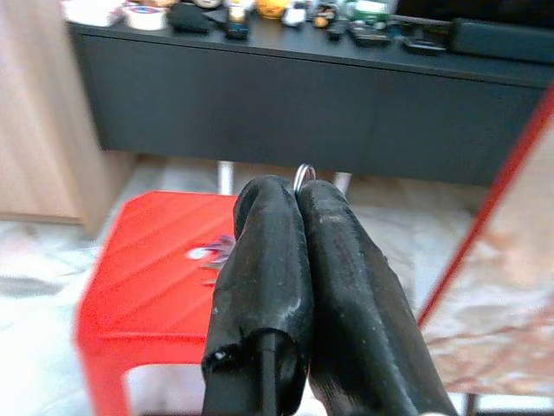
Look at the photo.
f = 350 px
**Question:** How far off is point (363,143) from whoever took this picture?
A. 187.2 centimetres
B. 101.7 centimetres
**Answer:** B. 101.7 centimetres

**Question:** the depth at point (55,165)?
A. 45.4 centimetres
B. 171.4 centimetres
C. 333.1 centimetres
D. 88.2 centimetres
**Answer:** D. 88.2 centimetres

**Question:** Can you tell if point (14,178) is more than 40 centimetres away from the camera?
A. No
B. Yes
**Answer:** B. Yes

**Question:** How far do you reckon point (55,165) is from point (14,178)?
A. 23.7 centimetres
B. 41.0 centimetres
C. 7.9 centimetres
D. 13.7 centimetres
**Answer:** D. 13.7 centimetres

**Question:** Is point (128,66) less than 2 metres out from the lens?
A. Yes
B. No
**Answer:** A. Yes

